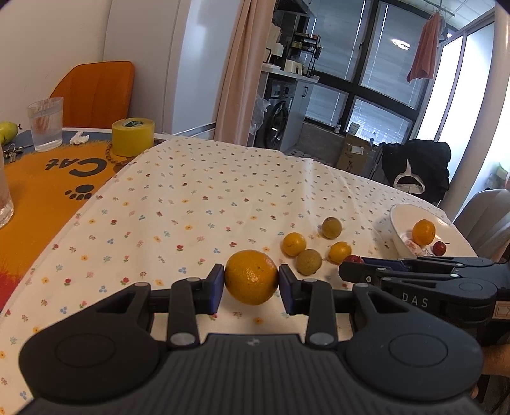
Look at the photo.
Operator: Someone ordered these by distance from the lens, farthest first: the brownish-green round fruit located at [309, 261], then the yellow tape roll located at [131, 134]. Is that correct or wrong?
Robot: wrong
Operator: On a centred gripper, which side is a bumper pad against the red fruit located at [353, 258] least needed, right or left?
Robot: left
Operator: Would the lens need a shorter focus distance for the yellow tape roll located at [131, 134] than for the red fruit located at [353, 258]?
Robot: no
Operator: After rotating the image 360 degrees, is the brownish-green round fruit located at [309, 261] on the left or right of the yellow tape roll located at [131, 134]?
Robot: right
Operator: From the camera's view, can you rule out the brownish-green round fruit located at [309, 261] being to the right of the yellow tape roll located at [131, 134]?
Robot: no
